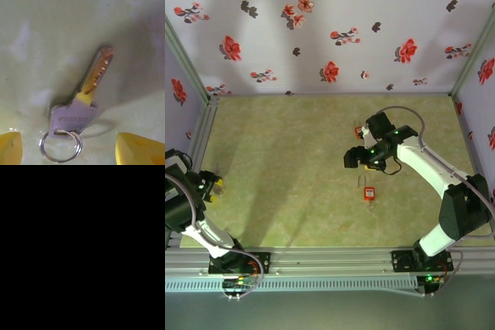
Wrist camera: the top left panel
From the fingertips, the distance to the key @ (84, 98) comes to 17 mm.
